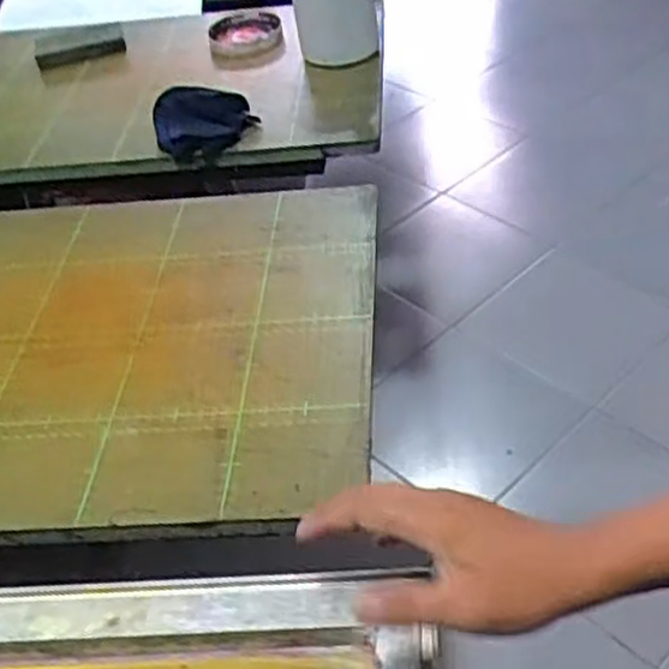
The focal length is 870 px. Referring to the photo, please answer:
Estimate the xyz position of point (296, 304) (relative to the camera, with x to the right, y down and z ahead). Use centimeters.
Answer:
(-3.3, -2.6, 75.0)

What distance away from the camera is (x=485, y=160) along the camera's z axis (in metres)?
2.634

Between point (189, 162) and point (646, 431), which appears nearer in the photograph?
point (189, 162)

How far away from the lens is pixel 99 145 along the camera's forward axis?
101.2 centimetres

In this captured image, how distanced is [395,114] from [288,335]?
6.833ft

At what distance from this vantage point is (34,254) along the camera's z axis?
2.792 ft

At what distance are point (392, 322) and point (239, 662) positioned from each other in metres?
1.490

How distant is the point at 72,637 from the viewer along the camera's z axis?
521mm

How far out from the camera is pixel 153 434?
2.199ft

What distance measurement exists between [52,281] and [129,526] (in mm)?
295

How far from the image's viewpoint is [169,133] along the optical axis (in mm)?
975

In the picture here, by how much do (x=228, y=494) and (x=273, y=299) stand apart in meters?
0.203

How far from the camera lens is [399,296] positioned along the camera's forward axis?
2.094 metres

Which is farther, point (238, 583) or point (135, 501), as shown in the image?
point (135, 501)

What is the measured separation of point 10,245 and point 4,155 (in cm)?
20.3

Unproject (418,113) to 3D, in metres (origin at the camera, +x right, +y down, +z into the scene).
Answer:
(0.265, -0.698, 2.707)

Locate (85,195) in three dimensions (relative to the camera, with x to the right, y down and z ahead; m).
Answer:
(-0.286, -0.161, 1.013)

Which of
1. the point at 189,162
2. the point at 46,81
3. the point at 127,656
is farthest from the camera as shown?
the point at 46,81

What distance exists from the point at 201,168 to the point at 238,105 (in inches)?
3.66

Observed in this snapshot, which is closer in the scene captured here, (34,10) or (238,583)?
(238,583)

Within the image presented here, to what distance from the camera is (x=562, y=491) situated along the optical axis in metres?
1.757

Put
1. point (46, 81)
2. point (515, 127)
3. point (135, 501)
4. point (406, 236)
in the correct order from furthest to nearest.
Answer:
point (515, 127) > point (406, 236) > point (46, 81) > point (135, 501)

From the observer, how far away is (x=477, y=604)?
1.408 feet
